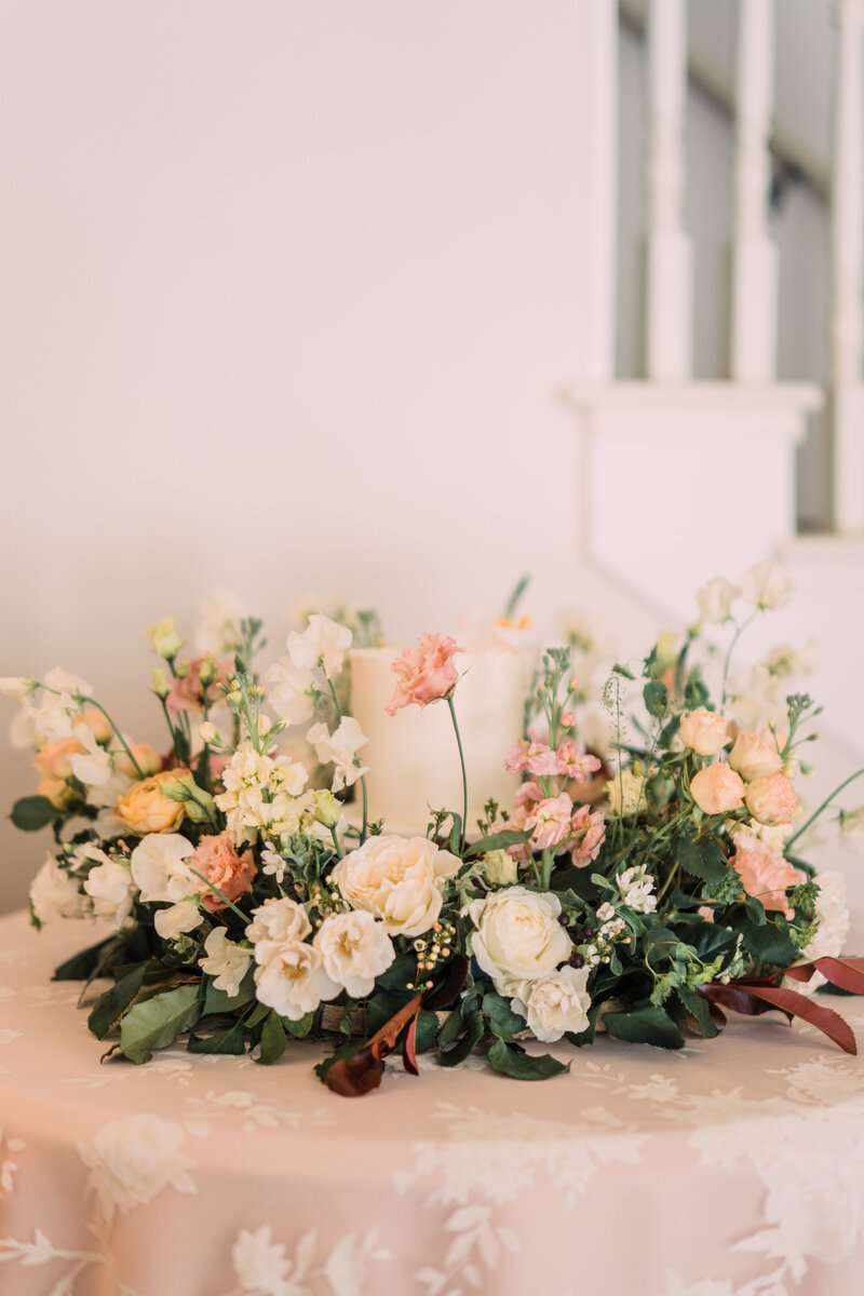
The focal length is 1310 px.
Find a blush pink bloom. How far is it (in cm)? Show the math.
Pixel: (765, 873)
Edge pixels: (734, 835), (793, 912)
Size in the image = sqrt((793 - 734)^2 + (912 - 835)^2) = 97 px
Actual size ≈ 7.3 cm
Depth = focal length * actual size / size in the image = 1310 * 7.3 / 97 = 98.6 cm
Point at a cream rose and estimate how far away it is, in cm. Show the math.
Pixel: (396, 881)
Edge pixels: (332, 874), (440, 887)
Size in the image = sqrt((440 - 332)^2 + (887 - 874)^2) = 109 px
Actual size ≈ 7.8 cm
Depth = focal length * actual size / size in the image = 1310 * 7.8 / 109 = 93.7 cm
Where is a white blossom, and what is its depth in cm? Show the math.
Pixel: (354, 950)
Edge pixels: (339, 914), (370, 993)
Size in the image = sqrt((370 - 339)^2 + (993 - 914)^2) = 85 px
Actual size ≈ 6.0 cm
Depth = focal length * actual size / size in the image = 1310 * 6.0 / 85 = 92.5 cm
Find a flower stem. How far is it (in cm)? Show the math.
Pixel: (462, 765)
Edge pixels: (450, 693), (461, 851)
Size in the image = sqrt((461 - 450)^2 + (851 - 693)^2) = 158 px
Actual size ≈ 12.0 cm
Depth = focal length * actual size / size in the image = 1310 * 12.0 / 158 = 99.5 cm
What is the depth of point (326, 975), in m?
0.933
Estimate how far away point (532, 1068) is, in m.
0.926
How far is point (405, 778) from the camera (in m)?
1.101
